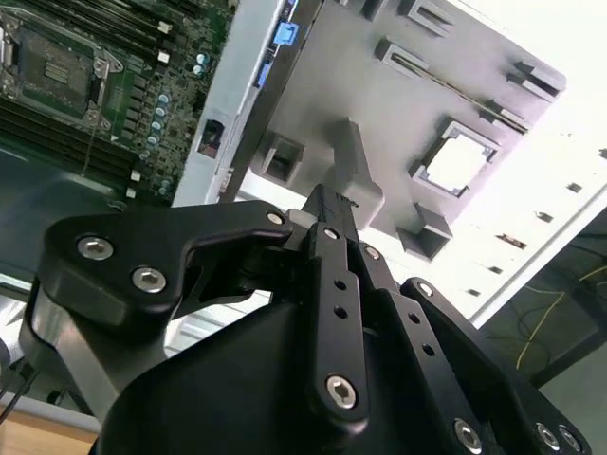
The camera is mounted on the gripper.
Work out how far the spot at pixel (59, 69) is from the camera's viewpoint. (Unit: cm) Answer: 31.6 centimeters
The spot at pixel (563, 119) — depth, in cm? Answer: 34.3 centimeters
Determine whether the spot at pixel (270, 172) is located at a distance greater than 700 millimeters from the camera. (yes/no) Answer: no
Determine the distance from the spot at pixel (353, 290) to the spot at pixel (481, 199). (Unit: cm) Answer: 34.4 centimeters
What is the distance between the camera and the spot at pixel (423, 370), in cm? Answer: 7.6 centimeters
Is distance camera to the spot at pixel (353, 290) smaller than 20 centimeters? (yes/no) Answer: yes
